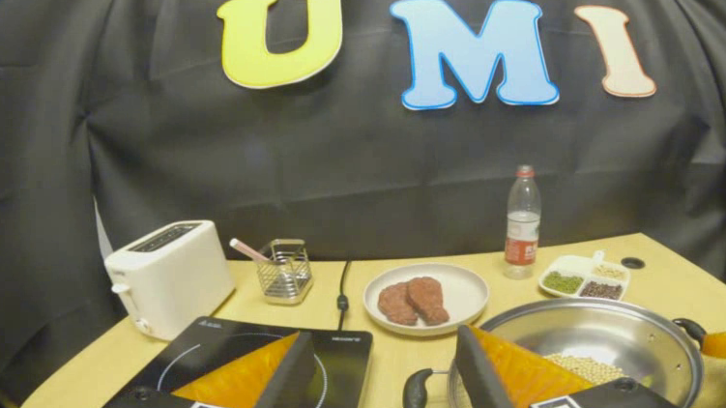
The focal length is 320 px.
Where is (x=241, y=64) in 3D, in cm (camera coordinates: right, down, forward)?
(-29.6, -37.7, 63.1)

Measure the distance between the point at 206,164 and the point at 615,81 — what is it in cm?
104.4

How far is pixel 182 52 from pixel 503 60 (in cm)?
80.8

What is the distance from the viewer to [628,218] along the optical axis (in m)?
0.564

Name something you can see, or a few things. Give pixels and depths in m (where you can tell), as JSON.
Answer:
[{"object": "black induction cooktop", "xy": [299, 399]}, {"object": "wire holder", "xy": [283, 272]}, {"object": "steel pot", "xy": [608, 342], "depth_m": 0.248}, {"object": "water bottle", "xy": [523, 224]}, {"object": "white toaster", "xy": [168, 274], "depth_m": 0.420}]

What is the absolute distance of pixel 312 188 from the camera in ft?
2.256

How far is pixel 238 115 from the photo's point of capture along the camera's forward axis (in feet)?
2.161

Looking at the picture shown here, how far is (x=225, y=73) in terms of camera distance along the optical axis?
0.636 metres

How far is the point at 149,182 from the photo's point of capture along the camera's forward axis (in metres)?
0.713

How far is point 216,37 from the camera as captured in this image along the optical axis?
0.617 m

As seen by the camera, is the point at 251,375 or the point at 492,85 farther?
the point at 492,85

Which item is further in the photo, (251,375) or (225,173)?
(225,173)

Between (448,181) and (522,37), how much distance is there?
17.19 inches

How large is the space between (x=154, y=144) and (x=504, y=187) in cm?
88.8

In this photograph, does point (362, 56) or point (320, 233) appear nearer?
point (362, 56)

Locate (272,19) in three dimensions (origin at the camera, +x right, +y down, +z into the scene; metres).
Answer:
(-0.229, -0.510, 0.609)

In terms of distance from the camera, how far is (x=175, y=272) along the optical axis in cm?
43.6

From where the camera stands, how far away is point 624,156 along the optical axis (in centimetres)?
53.5
